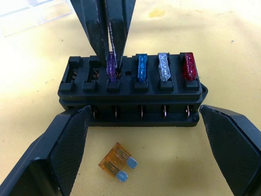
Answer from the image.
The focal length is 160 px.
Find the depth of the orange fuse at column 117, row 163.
About 10.1 cm.

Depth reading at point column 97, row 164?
10.4 cm from the camera.

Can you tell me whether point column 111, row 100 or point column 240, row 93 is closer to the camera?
Going with point column 111, row 100.

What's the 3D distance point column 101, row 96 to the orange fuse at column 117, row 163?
Close to 4.3 cm.

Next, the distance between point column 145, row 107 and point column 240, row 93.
About 7.9 cm.

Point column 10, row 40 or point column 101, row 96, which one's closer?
Point column 101, row 96 is in front.

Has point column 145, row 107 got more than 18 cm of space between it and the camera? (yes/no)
No.

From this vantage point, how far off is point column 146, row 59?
That's 10.3 cm.

